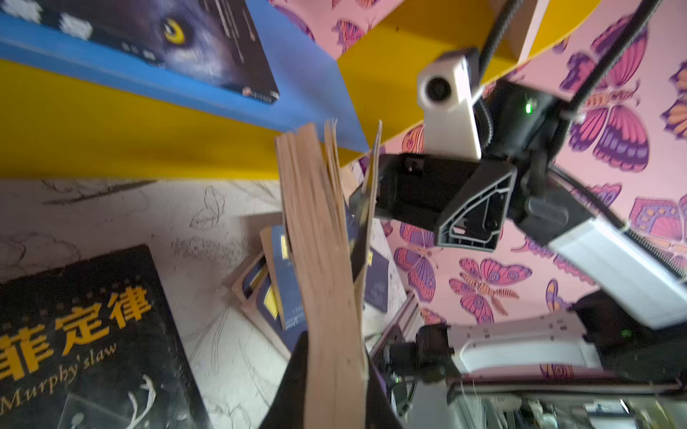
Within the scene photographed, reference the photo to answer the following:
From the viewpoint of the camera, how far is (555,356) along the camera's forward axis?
0.356 meters

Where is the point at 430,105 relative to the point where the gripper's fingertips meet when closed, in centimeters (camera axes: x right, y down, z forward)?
(8.7, -13.4, 11.0)

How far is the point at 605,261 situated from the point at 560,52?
1.855ft

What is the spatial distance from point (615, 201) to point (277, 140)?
80.2 cm

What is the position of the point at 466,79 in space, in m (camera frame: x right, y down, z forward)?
(0.101, -0.091, 0.179)

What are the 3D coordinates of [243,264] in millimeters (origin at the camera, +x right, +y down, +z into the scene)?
(-121, 72, 335)

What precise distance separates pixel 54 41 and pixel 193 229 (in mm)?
203

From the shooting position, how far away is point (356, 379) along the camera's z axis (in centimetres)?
6.7

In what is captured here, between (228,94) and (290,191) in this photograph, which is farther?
(228,94)

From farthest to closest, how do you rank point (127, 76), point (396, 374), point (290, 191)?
point (396, 374)
point (127, 76)
point (290, 191)

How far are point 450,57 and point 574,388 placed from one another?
2.769 feet

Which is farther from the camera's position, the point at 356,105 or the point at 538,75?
the point at 538,75

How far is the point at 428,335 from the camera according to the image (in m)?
0.468

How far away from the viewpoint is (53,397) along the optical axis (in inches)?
6.49

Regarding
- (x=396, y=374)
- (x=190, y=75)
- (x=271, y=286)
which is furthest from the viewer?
(x=396, y=374)

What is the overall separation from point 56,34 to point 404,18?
464 mm

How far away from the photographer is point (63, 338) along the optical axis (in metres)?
0.176

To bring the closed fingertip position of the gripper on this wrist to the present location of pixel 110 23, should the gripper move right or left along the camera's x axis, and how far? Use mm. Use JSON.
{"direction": "left", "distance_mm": 126}

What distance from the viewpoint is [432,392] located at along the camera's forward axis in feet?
2.146

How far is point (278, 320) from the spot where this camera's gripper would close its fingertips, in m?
0.250

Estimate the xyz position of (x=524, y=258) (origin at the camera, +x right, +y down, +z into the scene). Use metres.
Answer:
(0.513, 0.121, 0.633)

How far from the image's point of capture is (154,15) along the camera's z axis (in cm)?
16.4

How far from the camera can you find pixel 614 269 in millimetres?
272

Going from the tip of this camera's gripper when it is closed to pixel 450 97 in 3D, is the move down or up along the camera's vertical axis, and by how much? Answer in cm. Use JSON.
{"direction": "up", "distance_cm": 13.4}

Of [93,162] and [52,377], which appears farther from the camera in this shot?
[93,162]

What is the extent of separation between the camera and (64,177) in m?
0.220

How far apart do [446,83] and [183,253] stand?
30.8cm
